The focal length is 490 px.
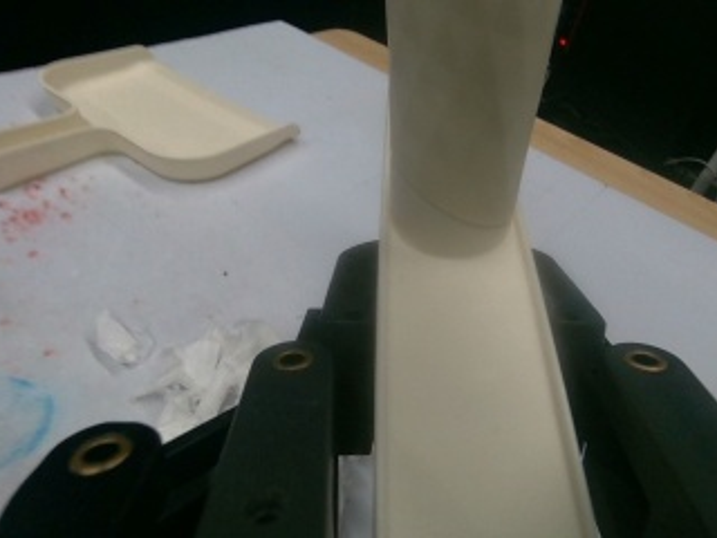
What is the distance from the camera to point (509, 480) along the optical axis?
0.208 ft

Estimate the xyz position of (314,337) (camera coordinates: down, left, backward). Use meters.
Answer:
(0.012, 0.007, -0.083)

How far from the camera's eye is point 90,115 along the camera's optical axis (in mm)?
362

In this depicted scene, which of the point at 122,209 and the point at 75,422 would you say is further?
the point at 122,209

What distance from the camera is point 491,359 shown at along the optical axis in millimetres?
75

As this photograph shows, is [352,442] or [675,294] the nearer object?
[352,442]

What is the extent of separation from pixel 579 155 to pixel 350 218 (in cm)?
25.6

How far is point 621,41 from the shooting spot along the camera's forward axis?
1557mm

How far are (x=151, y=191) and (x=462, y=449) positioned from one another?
29.3 centimetres

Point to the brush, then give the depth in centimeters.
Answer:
[467,370], 7.5 centimeters

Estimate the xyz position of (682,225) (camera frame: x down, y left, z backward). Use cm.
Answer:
(-3.3, -24.2, -34.2)

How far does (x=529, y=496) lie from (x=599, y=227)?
312 millimetres

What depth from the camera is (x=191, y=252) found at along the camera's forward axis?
277 mm

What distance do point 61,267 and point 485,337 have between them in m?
0.25

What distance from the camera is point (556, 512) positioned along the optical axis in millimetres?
60

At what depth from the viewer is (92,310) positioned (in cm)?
24.4

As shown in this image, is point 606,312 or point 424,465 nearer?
point 424,465

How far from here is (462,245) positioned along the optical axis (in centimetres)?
8.9
